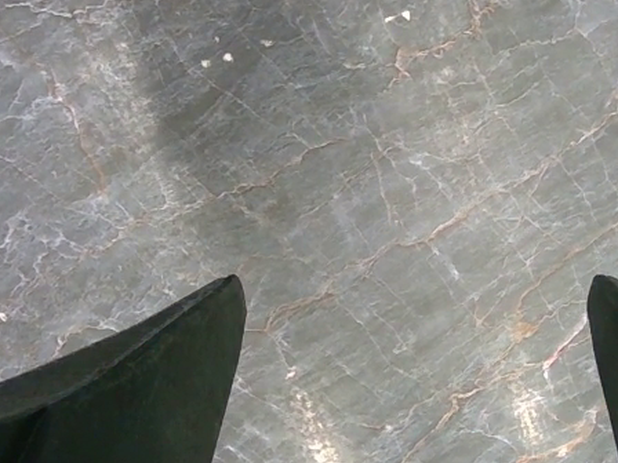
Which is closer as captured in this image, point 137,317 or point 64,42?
point 64,42

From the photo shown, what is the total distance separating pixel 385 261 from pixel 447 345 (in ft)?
0.182

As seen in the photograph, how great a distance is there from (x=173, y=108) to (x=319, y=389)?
0.134 m

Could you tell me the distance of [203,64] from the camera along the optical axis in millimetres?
201

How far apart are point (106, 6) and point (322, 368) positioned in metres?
0.159

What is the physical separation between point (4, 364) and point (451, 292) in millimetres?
172

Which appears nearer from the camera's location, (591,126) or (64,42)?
(64,42)

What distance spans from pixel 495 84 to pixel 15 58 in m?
0.156

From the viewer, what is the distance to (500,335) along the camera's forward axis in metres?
0.265

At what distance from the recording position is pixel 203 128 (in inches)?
8.29

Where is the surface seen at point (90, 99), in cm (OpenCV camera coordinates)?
(-6.7, -4.2, 20.3)

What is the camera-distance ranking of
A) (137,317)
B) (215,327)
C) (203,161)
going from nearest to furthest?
(215,327) → (203,161) → (137,317)

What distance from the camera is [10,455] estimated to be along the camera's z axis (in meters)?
0.071

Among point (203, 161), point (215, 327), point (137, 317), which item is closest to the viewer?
point (215, 327)

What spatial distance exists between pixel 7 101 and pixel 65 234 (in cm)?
4.7

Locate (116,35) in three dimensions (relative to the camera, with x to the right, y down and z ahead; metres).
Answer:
(-0.058, -0.060, 0.195)

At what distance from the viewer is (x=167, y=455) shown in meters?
0.110

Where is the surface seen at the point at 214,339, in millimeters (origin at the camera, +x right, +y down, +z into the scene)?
(-19, 23, 133)

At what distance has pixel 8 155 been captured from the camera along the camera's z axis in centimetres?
20.8

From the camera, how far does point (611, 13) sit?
8.05 inches

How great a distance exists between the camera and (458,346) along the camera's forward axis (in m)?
0.265

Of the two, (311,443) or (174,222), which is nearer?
(174,222)

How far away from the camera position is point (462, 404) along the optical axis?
0.923 feet
